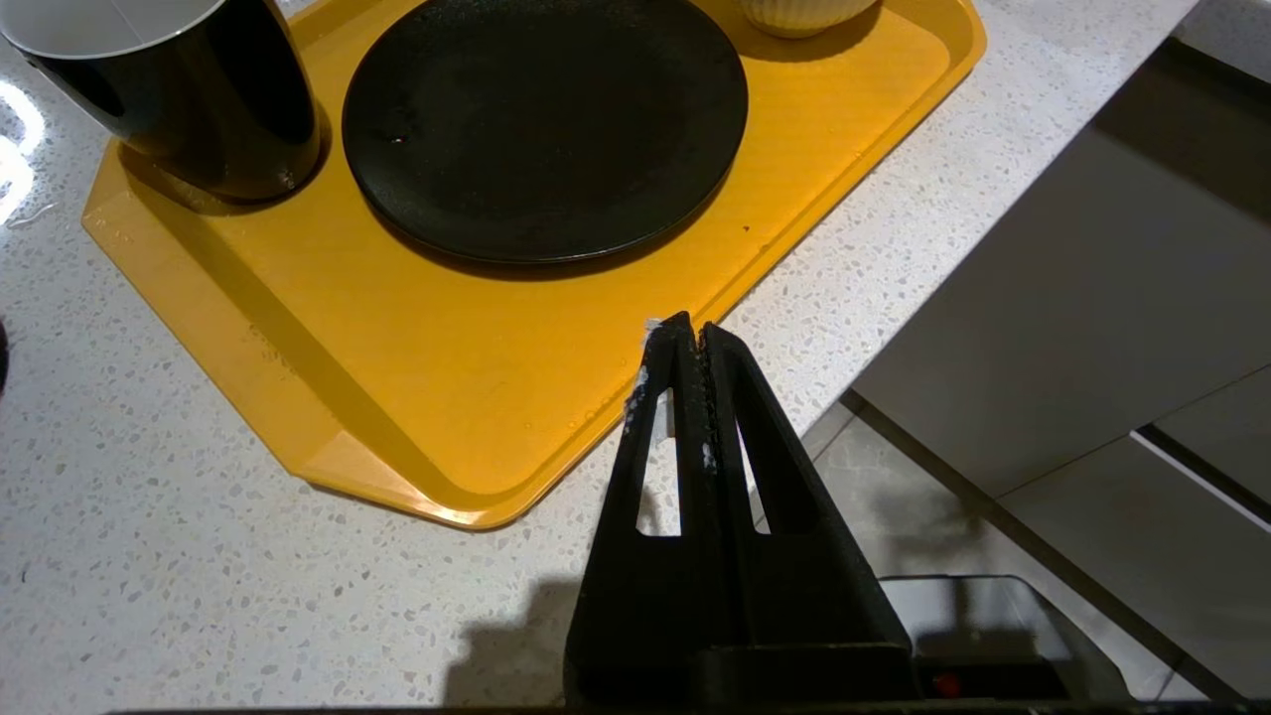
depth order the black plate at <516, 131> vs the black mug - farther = black plate
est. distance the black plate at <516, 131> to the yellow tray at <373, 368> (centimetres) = 14.3
